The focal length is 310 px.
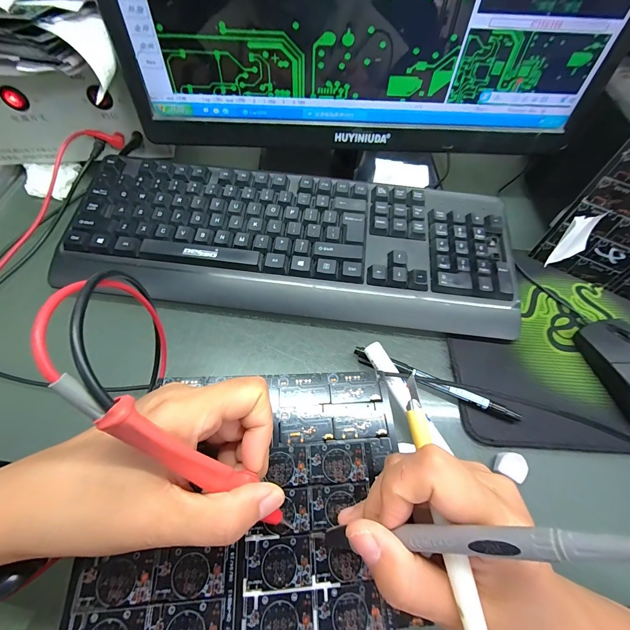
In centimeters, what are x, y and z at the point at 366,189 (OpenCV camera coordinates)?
(5.5, -13.3, 32.8)

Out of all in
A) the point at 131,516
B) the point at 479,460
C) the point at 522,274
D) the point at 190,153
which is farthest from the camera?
the point at 190,153

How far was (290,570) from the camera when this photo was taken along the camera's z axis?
170 mm

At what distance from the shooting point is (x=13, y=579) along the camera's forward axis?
0.450 ft

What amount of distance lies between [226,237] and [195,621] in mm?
273

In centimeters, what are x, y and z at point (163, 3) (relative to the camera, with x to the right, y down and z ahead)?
(-12.0, -24.6, 24.4)

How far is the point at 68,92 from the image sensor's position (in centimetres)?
32.2

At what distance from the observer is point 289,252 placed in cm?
29.5

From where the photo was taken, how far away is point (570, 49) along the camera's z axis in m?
0.266

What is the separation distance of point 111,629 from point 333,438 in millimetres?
146

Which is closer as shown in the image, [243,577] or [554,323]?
[243,577]

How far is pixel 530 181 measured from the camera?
400 millimetres

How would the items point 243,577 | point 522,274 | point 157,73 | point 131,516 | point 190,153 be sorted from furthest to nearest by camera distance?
point 190,153, point 522,274, point 157,73, point 243,577, point 131,516

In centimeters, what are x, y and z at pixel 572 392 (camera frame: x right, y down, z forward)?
(22.6, 6.8, 27.1)

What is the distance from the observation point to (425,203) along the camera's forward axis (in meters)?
0.323

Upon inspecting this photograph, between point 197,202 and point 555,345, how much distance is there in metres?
0.377

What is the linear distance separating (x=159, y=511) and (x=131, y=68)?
1.150ft

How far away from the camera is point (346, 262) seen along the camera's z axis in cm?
29.1

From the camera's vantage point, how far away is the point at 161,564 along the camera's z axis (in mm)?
166

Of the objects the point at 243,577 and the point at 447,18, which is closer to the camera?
the point at 243,577

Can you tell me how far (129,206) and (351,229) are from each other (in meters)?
0.224

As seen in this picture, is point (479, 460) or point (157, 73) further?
point (157, 73)

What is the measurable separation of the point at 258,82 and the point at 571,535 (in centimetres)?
36.7
